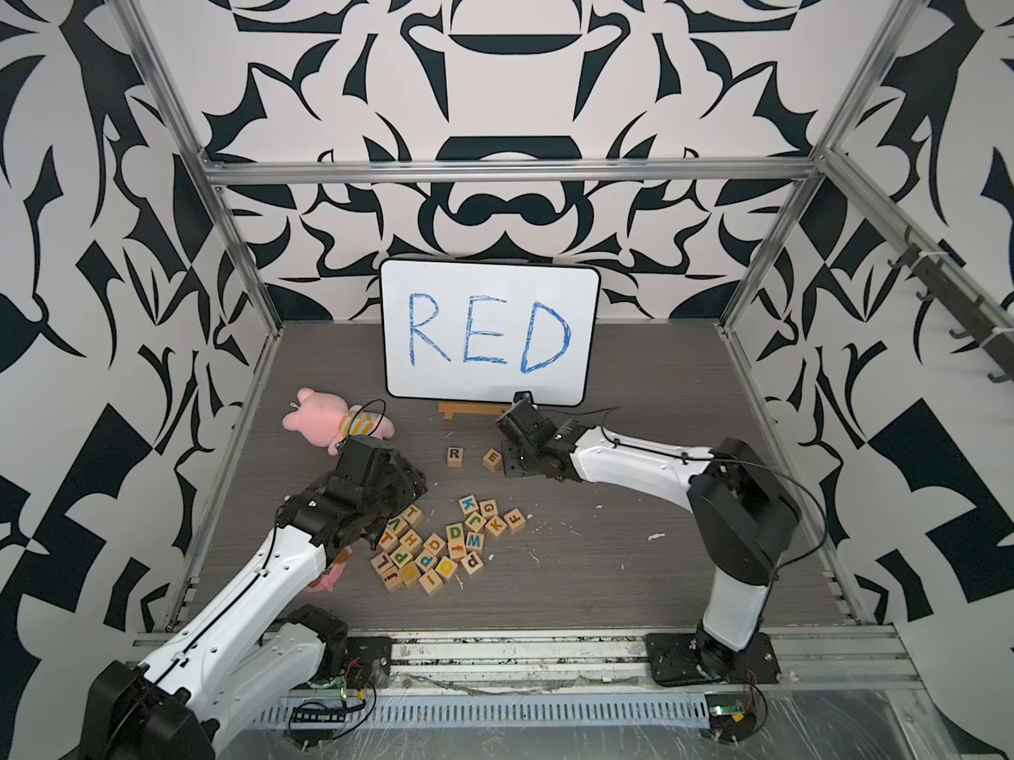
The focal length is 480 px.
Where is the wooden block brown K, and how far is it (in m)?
(496, 525), 0.868 m
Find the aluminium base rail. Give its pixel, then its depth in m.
(615, 665), 0.765 m
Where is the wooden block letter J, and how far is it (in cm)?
(474, 522), 87.6 cm
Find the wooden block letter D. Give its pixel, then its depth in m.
(455, 533), 0.861 m
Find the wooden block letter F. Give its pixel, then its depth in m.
(514, 519), 0.878 m
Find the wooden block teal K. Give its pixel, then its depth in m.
(468, 503), 0.895 m
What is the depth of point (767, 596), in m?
0.57
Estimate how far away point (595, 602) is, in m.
0.82
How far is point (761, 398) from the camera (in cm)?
115.0
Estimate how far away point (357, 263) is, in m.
1.14
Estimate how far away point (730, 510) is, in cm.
48.8
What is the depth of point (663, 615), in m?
0.81
